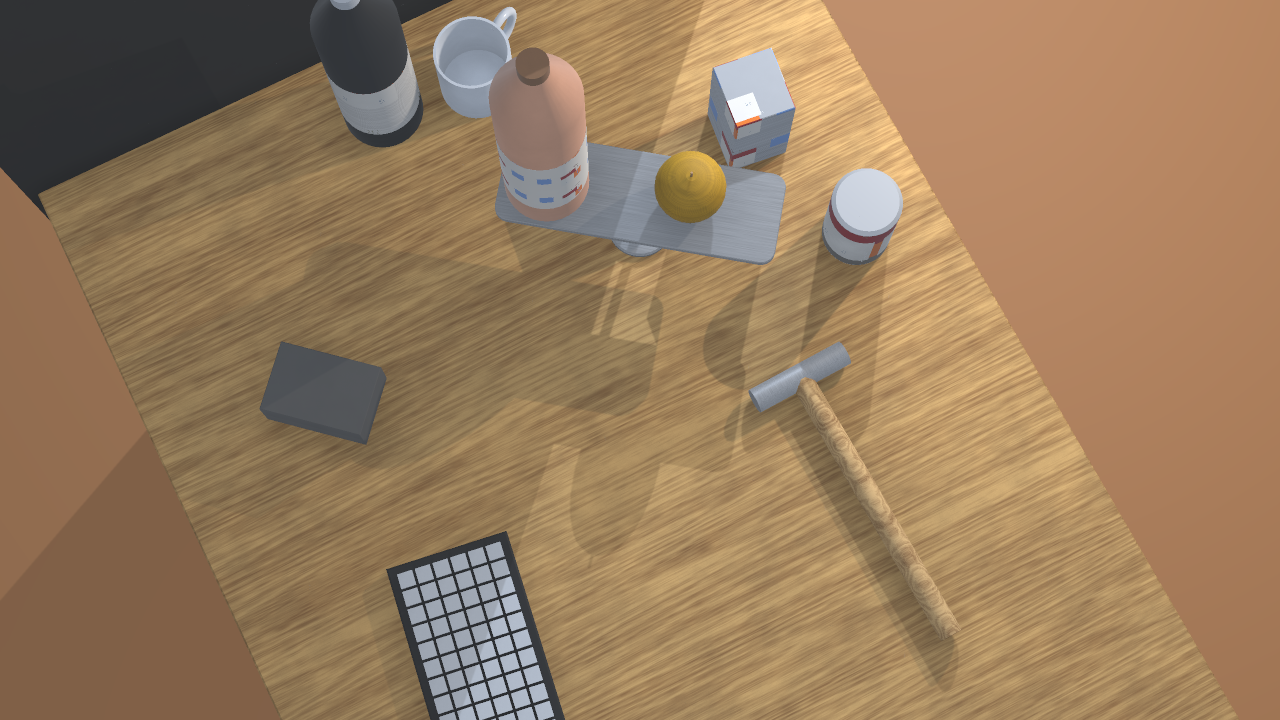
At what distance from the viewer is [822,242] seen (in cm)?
208.2

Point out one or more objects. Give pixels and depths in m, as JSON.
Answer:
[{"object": "box", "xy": [750, 108], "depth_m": 1.976}, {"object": "bottle", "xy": [541, 134], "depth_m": 1.746}]

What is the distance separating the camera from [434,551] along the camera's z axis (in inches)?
78.62

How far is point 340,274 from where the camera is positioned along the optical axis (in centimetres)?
206.9

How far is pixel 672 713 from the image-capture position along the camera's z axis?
1958 millimetres

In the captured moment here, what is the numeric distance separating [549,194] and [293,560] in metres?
0.471

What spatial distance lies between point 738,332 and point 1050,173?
1.142 m

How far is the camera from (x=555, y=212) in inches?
76.90

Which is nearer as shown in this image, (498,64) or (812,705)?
(812,705)

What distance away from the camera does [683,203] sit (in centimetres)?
192.2

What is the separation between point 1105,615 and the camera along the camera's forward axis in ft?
6.513

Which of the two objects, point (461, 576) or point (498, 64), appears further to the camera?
point (498, 64)

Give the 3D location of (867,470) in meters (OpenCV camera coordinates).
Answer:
(0.237, 0.115, 2.001)

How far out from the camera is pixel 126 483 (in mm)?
2896

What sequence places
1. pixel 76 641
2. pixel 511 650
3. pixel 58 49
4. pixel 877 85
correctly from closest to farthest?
pixel 58 49 → pixel 511 650 → pixel 76 641 → pixel 877 85

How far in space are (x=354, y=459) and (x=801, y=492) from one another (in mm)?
472

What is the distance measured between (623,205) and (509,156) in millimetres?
197

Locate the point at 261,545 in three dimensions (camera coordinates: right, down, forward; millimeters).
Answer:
(-394, 193, 1997)
